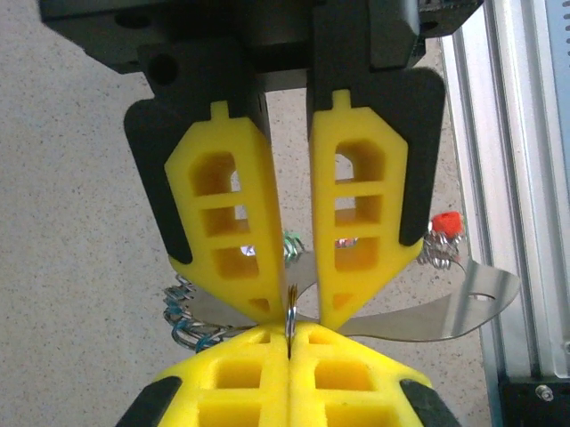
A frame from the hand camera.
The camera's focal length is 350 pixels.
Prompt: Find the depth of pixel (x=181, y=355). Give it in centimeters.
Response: ~42.3 cm

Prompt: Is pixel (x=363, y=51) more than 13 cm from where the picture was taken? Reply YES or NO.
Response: NO

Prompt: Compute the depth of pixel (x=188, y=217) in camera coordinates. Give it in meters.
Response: ~0.078 m

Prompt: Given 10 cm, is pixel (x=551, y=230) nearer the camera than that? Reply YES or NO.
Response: NO

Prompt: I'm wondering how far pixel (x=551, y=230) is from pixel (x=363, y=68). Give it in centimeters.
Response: ~35.1 cm

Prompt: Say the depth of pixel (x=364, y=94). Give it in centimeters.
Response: ~6.6 cm

